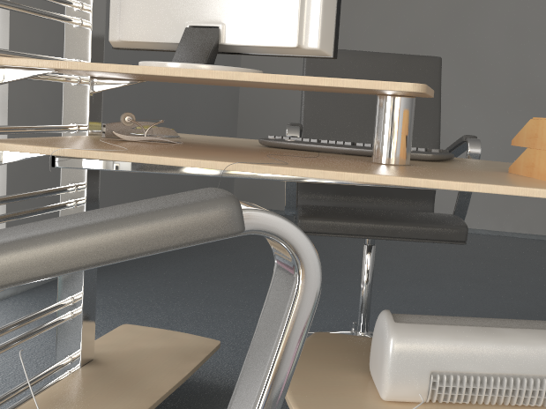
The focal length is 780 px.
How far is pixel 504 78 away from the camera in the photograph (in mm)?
5594

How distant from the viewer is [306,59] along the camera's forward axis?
2709 millimetres

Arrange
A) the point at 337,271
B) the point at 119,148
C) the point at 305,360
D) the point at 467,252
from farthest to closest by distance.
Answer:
1. the point at 467,252
2. the point at 337,271
3. the point at 305,360
4. the point at 119,148

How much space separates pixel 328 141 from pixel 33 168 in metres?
1.84

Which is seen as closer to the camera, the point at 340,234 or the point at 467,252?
the point at 340,234

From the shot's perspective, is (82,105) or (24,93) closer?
(82,105)

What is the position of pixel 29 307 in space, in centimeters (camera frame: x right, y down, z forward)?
(-94, 40, 307)

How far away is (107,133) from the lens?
188 centimetres

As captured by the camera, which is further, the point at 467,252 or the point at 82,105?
the point at 467,252

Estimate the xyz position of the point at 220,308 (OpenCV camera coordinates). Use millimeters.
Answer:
(-214, 426, 3201)

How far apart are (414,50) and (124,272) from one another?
3.01 meters

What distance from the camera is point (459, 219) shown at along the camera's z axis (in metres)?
2.24

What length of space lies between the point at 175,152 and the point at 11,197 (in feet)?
1.37

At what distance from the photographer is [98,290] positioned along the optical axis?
339 centimetres

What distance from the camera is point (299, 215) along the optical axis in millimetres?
2200

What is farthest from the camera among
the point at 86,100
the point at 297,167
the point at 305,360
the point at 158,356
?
the point at 158,356

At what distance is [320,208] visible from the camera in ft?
7.47

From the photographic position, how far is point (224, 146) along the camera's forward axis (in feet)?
6.02

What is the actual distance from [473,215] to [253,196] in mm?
1697

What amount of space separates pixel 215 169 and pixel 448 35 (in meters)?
4.53

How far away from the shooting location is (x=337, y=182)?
1522 millimetres

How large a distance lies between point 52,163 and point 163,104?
321 centimetres

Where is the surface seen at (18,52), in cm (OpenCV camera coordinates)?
(-54, -32, 169)
